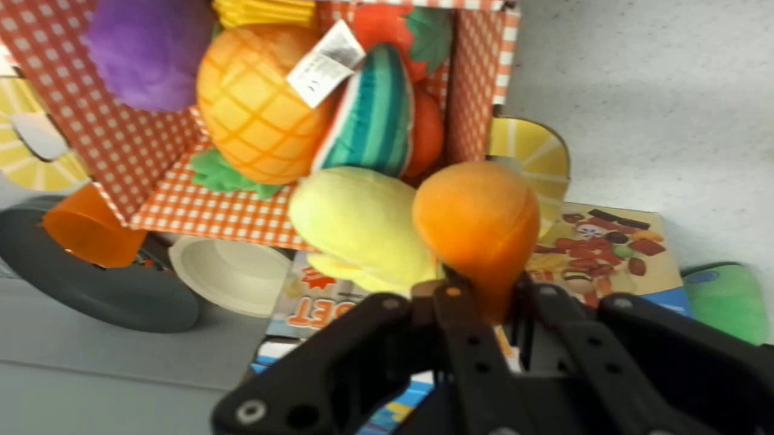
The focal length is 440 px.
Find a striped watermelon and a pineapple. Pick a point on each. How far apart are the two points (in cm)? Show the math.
Striped watermelon: pixel (375, 115), depth ≈ 22.5 cm
Pineapple: pixel (266, 102), depth ≈ 23.0 cm
Offset in the image plane ≈ 5.7 cm
Depth offset = 23.0 − 22.5 = 0.5 cm
Straight-line distance = √(offset in the image plane² + depth offset²) = √(5.7² + 0.5²) = 5.7 cm
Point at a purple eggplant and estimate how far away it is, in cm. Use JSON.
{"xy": [152, 51], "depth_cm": 24.0}
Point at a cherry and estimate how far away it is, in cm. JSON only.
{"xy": [384, 27], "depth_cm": 23.0}
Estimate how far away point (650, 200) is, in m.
0.354
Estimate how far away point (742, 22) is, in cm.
25.3
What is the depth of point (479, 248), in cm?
15.3
